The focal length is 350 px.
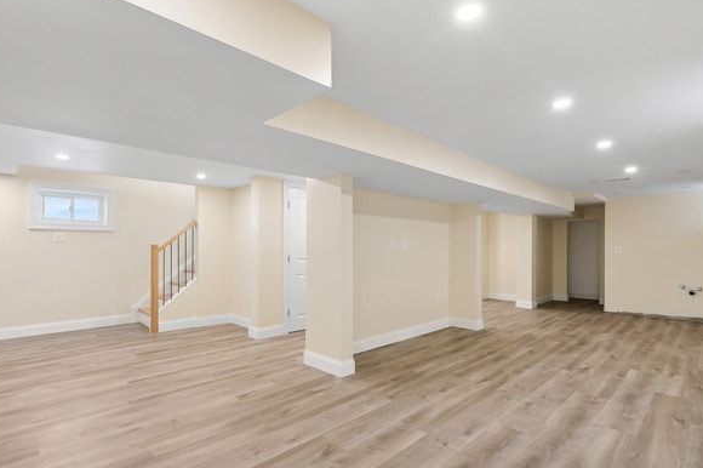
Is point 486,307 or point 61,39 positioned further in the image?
point 486,307

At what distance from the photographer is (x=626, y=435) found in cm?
245

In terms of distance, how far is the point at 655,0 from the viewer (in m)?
1.58

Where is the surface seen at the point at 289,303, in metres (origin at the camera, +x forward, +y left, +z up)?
(5.49, 0.98, -1.10)

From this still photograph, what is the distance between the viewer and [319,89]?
69.6 inches

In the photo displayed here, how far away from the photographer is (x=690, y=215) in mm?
6481

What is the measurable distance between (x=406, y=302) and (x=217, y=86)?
412 centimetres

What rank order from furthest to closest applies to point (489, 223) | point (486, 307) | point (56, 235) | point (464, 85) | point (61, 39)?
point (489, 223) → point (486, 307) → point (56, 235) → point (464, 85) → point (61, 39)

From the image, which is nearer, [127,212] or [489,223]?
[127,212]

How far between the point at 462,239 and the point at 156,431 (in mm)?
4981

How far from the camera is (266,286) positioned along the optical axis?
526 cm

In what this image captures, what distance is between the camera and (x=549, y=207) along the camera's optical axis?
21.6 ft

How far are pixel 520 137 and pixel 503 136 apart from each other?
18cm

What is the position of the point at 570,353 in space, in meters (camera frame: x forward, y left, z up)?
(4.41, -2.78, -1.52)

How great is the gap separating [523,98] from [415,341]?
11.5 ft

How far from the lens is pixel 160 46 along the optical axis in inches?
54.8

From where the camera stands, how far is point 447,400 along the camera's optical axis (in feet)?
9.87

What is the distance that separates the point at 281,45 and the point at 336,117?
117cm

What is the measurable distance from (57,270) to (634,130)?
7512mm

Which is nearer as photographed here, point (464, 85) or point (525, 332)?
point (464, 85)

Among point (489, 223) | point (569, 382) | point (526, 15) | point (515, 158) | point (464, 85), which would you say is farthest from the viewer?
point (489, 223)

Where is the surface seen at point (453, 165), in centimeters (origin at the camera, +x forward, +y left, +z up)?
(391, -114, 76)

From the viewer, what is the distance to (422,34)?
71.2 inches
